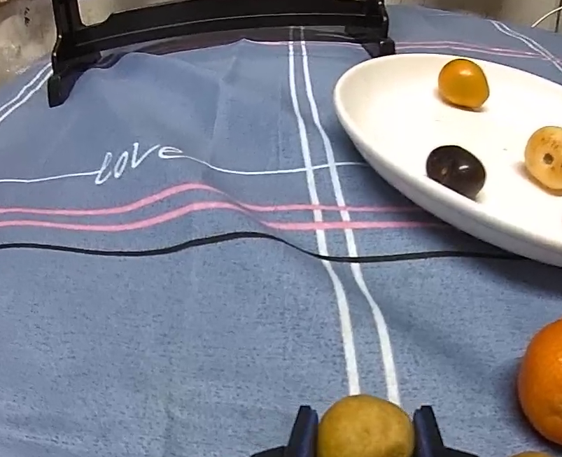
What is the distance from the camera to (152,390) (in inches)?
5.54

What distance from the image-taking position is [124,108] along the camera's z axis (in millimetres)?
330

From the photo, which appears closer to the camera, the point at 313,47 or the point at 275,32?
the point at 313,47

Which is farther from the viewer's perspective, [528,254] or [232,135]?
[232,135]

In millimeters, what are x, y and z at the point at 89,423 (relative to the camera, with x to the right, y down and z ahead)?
(-72, 64, 132)

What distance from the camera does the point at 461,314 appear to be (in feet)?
0.539

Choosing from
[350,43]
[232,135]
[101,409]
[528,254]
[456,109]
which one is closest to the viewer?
[101,409]

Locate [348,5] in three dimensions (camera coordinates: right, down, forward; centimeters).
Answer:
(6.2, -25.1, 42.9)

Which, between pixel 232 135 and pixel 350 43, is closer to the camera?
pixel 232 135

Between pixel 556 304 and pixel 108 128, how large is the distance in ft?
1.020

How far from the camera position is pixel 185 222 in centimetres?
20.5

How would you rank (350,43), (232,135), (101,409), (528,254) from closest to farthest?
(101,409)
(528,254)
(232,135)
(350,43)

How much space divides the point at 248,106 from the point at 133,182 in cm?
11.1

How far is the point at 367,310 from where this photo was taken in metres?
0.161

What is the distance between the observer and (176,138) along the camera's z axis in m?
0.277

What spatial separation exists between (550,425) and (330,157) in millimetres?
187

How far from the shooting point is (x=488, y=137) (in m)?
0.273

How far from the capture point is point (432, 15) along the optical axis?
55.4 cm

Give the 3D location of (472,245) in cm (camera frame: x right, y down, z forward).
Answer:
(9.0, 0.6, 19.0)

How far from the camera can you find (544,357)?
0.110 meters

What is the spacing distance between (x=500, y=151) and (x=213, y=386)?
0.232 metres

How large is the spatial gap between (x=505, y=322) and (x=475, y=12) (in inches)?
44.52

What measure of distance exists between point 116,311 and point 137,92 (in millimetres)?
248
